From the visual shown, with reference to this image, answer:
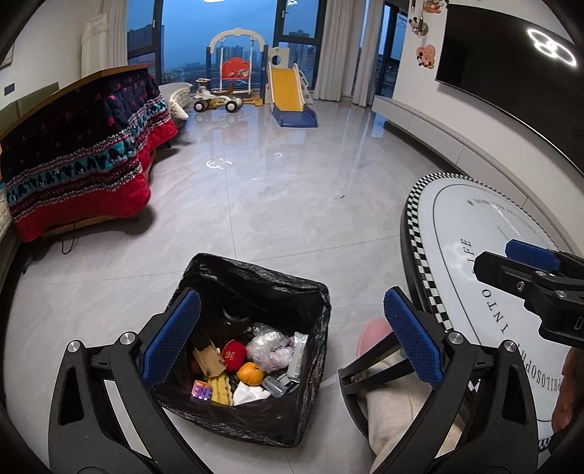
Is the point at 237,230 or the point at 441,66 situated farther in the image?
the point at 441,66

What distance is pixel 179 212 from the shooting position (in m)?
0.928

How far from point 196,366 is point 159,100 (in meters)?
1.421

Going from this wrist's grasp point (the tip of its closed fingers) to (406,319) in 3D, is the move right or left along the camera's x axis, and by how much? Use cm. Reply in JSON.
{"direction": "right", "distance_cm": 4.8}

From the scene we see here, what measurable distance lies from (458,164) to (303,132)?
1.346 meters

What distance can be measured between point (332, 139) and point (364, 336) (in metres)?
1.617

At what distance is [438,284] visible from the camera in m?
0.247

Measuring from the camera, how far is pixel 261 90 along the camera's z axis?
2.522m

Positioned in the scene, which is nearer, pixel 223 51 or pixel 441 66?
pixel 441 66

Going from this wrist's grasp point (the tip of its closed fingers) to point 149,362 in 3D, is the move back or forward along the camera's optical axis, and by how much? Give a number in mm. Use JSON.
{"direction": "back", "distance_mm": 75}

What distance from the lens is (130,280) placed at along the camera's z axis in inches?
25.34

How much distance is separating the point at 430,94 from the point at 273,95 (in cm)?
168.4

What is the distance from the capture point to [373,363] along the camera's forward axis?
0.371 metres

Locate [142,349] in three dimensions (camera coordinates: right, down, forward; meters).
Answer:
(-0.054, 0.041, 0.059)

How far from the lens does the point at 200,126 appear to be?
181.8cm

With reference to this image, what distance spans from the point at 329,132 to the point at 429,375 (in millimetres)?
2102

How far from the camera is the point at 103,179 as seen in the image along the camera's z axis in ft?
1.994

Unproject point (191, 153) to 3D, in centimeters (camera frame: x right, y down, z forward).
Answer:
(-70.6, -55.4, 138.1)

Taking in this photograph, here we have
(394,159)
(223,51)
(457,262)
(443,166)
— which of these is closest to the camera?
(457,262)

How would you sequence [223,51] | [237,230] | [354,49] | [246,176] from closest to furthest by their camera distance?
[237,230], [246,176], [223,51], [354,49]

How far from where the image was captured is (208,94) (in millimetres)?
2086

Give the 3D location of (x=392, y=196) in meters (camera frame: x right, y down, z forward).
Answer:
(0.577, -0.212, 1.211)

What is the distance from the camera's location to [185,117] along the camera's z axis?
1.272 m

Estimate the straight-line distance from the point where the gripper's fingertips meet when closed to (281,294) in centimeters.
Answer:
36.6

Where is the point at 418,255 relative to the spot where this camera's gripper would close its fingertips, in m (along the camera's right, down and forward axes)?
(0.177, -0.003, 0.152)

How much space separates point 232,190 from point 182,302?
41.59 inches

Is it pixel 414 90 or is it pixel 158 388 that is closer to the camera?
pixel 158 388
